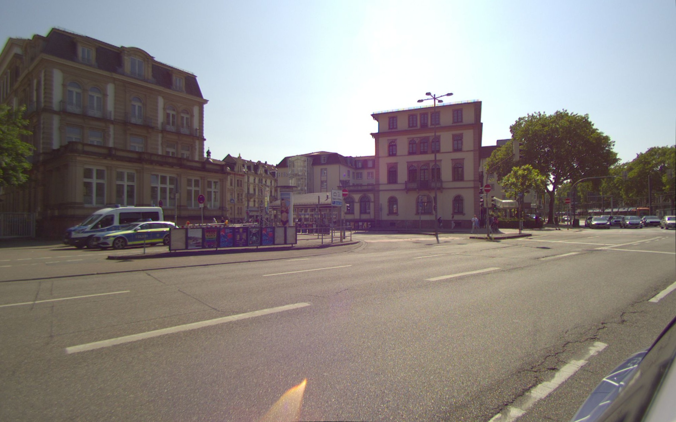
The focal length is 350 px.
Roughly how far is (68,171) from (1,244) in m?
6.25

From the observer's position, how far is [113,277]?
345 inches

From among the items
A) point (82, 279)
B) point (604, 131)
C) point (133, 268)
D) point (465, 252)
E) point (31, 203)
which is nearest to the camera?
point (82, 279)

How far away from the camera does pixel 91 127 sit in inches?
1312

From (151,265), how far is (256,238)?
623 cm

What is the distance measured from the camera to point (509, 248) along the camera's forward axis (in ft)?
52.5

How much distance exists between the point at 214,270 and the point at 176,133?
33829 millimetres

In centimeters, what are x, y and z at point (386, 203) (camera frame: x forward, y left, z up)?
(4902, -748, 48)

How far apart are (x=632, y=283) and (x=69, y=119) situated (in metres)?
40.1

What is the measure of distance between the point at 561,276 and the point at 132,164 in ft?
103

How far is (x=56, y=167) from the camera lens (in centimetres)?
2849

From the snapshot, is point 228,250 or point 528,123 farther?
point 528,123

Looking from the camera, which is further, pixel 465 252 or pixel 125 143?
pixel 125 143

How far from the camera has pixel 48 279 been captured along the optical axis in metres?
8.90

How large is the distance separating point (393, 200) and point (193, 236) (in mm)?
36742

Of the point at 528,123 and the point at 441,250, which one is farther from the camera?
the point at 528,123

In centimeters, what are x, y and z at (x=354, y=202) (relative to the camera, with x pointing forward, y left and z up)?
(5151, -312, 71)

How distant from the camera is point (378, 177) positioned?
49501mm

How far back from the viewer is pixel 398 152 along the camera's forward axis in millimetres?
48546

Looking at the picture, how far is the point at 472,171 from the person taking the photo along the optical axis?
44.8m

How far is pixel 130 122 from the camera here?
36051mm

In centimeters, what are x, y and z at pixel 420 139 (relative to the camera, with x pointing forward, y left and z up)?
(4744, -1187, 881)

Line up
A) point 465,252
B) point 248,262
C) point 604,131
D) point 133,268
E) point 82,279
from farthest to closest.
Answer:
point 604,131
point 465,252
point 248,262
point 133,268
point 82,279
